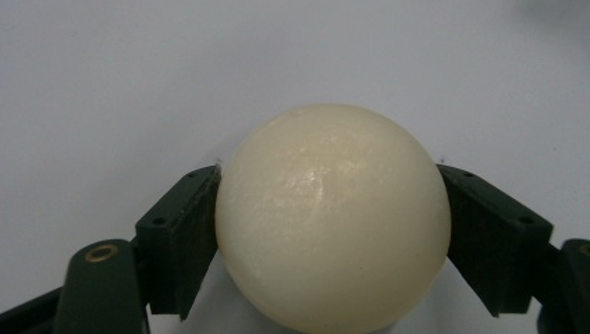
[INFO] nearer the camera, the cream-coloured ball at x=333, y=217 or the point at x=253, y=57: cream-coloured ball at x=333, y=217
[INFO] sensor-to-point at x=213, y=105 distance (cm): 13.2
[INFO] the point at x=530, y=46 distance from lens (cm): 14.6
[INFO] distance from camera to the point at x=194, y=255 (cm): 7.4
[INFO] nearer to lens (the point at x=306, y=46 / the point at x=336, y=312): point at x=336, y=312
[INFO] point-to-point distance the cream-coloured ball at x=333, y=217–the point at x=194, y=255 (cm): 3.5
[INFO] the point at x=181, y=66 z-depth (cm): 14.0
